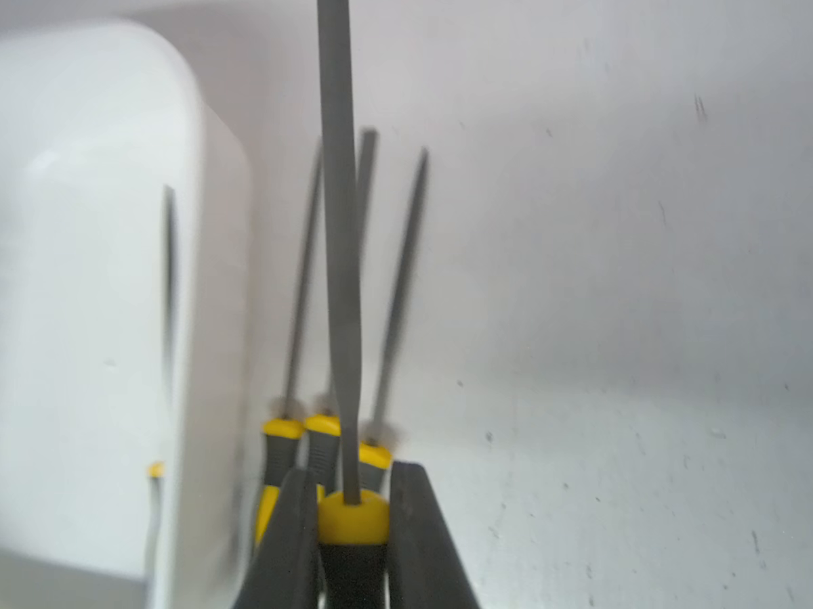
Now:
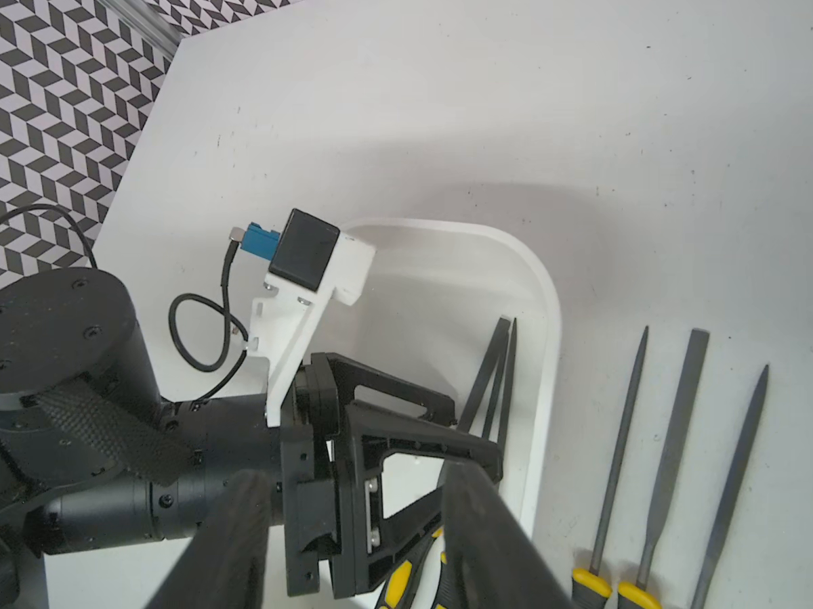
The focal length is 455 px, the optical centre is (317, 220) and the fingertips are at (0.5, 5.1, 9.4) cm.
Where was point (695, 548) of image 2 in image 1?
[375, 353]
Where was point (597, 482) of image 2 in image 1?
[284, 324]
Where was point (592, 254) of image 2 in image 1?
[262, 67]
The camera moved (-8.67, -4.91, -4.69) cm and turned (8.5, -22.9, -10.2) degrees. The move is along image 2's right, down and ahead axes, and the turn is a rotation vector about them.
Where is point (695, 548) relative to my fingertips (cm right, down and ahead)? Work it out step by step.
Same point in image 1: (375, 353)
Lens distortion: small
With the camera's turn undone = (375, 353) rotated by (-8.5, 22.9, 10.2) degrees = (553, 484)
Parallax in x = 553 − 695 = -142 px
Pixels from centre = 553 − 317 = 236 px
Depth = (focal length × move right − pixels from centre × move ahead) ÷ parallax = (455 × (-8.67) − 236 × (-4.69)) ÷ (-142) = (-3944.85 − (-1106.84)) ÷ (-142) = -2838.01 ÷ (-142) = 20.0 cm
Right of the camera ≈ 16.6 cm
Down from the camera ≈ 13.6 cm
From the fingertips = (right, down, depth) − fingertips = (16.6, 13.6, 20.0) − (0.5, 5.1, 9.4) = (16.1, 8.5, 10.6) cm
Would closing now pinch that exact spot? no
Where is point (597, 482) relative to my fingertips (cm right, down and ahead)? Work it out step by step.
Same point in image 1: (284, 324)
Lens distortion: small
With the camera's turn undone = (284, 324) rotated by (-8.5, 22.9, 10.2) degrees = (447, 414)
Parallax in x = 447 − 597 = -150 px
Pixels from centre = 447 − 317 = 130 px
Depth = (focal length × move right − pixels from centre × move ahead) ÷ parallax = (455 × (-8.67) − 130 × (-4.69)) ÷ (-150) = (-3944.85 − (-609.7)) ÷ (-150) = -3335.15 ÷ (-150) = 22.2 cm
Right of the camera ≈ 13.6 cm
Down from the camera ≈ 12.0 cm
From the fingertips = (right, down, depth) − fingertips = (13.6, 12.0, 22.2) − (0.5, 5.1, 9.4) = (13.1, 6.9, 12.8) cm
Would closing now pinch that exact spot? no
